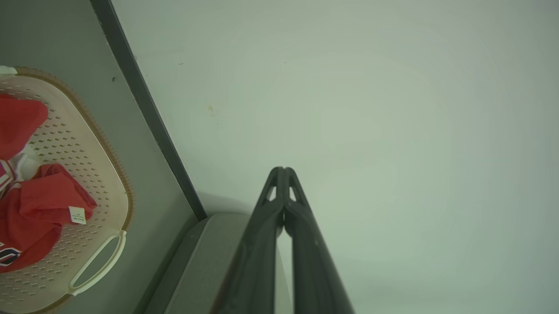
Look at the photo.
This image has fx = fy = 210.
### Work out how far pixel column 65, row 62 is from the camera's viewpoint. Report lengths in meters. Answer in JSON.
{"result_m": 0.404}

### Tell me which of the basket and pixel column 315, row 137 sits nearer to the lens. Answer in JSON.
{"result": "basket"}

